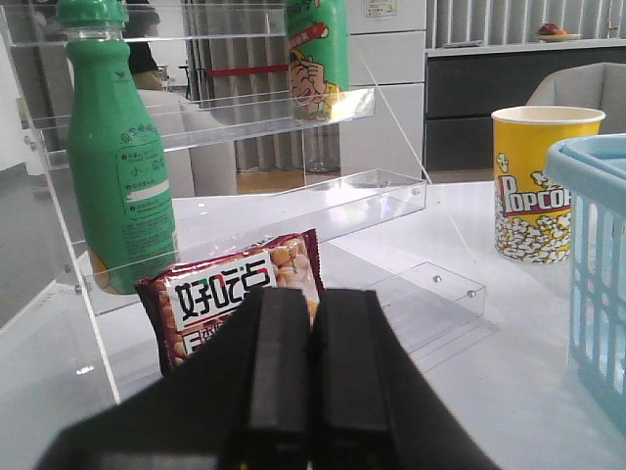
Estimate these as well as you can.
Measured point to point, the yellow popcorn cup at pixel <537, 187> and the white table at pixel <509, 383> are 249 millimetres apart.
Seen from the camera, the point at <205, 446> lies at a depth of 60 millimetres.
As far as I can tell, the tall green bottle at pixel <112, 158> is 328 millimetres from the camera.
The Euclidean distance from the point at <462, 250> to the tall green bottle at pixel <112, 158> measures 467 millimetres.
As far as I can tell, the white table at pixel <509, 383> is 395 millimetres from the camera.
The distance from the camera to the yellow popcorn cup at pixel <537, 187> is 552 millimetres.
